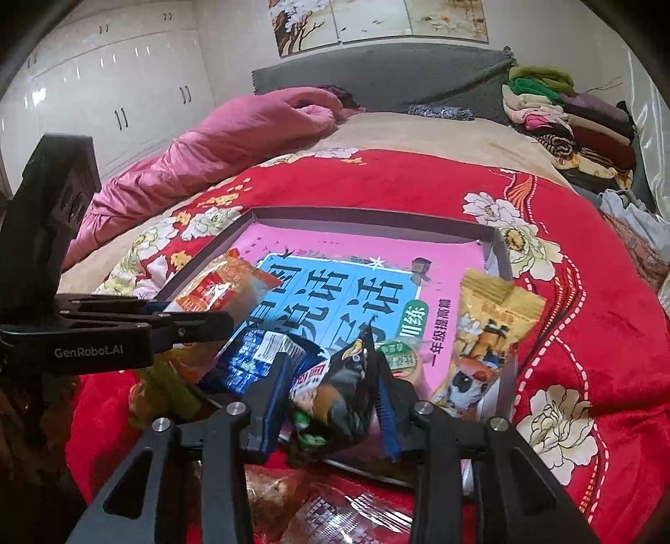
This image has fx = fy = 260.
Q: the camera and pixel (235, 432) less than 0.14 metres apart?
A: Yep.
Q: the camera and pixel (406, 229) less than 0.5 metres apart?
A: Yep.
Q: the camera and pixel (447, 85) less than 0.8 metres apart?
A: Nope.
